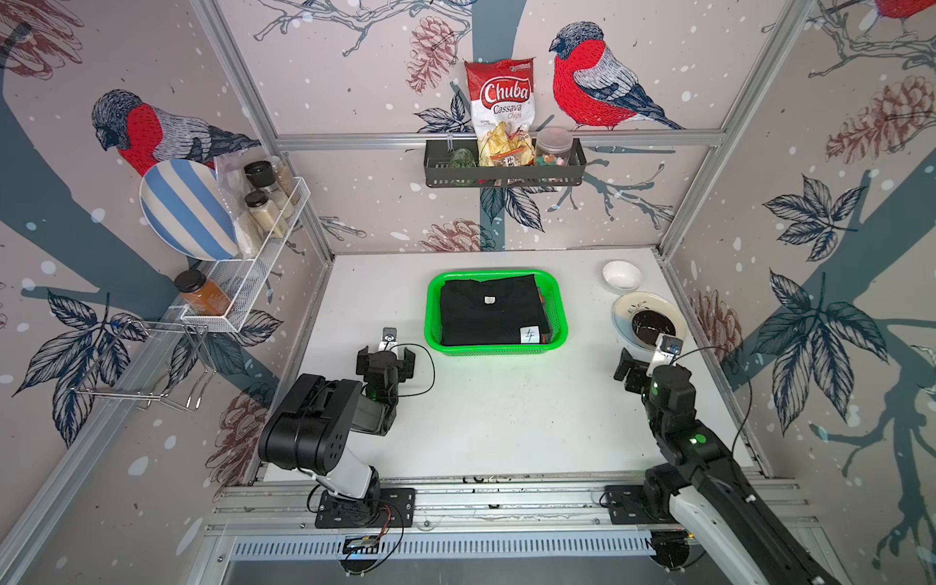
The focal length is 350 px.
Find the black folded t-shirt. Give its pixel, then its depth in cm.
(498, 310), 101.3 cm
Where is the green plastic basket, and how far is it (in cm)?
(553, 285), 103.0 cm
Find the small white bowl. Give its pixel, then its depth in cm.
(619, 275), 112.7 cm
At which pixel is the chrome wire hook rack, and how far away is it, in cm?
(183, 375), 69.1 cm
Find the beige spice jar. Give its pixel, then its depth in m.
(270, 220), 0.784 m
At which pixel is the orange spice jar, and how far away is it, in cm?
(202, 296), 62.0 cm
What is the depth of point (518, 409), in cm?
88.7
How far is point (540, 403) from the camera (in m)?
0.898
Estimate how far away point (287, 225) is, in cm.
84.5
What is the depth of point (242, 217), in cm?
73.0
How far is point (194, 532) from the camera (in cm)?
69.9
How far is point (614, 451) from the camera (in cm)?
83.6
